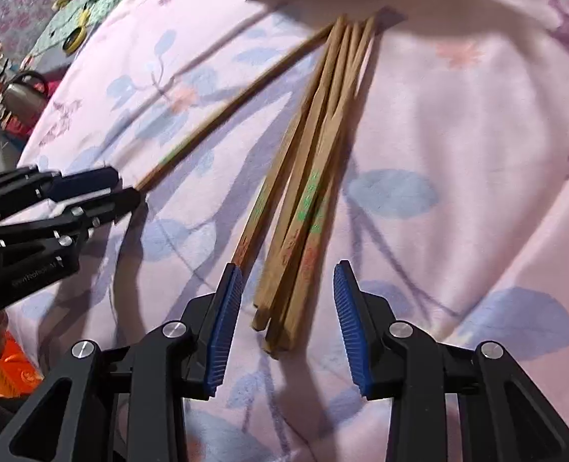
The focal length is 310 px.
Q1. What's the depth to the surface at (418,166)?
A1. 14.4 cm

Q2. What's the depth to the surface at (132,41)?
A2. 27.4 cm

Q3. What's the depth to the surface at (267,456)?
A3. 11.9 cm

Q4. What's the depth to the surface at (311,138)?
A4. 16.2 cm

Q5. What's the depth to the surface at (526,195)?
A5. 12.0 cm

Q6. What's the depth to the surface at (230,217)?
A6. 16.8 cm

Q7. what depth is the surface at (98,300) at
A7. 18.2 cm

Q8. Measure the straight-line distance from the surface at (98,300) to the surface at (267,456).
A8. 14.6 cm

